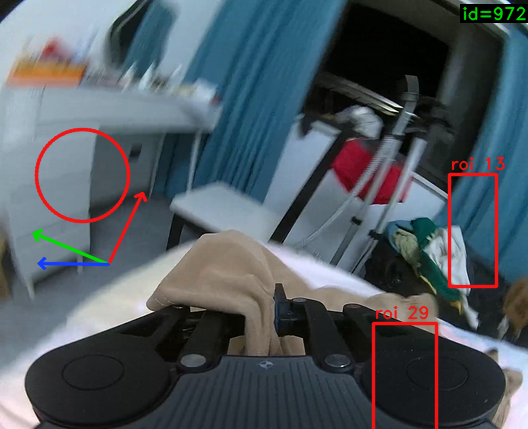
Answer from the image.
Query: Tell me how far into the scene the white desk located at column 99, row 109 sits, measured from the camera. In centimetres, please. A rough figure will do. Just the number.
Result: 63
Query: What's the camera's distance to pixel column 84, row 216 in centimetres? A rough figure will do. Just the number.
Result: 82
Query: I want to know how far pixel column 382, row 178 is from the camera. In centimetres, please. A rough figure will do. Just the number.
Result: 96
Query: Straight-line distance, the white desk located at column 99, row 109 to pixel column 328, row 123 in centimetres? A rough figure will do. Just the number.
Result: 123
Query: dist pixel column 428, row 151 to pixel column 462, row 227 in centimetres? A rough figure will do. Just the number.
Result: 56
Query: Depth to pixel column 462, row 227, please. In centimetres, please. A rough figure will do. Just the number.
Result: 115
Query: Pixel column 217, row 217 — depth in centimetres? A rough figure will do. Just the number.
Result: 88
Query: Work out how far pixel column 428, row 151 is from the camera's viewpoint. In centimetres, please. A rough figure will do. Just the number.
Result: 135
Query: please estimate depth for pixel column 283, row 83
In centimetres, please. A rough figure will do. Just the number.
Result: 137
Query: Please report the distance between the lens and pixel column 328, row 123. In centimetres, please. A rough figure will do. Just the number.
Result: 137
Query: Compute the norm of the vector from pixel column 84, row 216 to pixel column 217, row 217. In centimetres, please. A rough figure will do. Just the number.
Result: 57
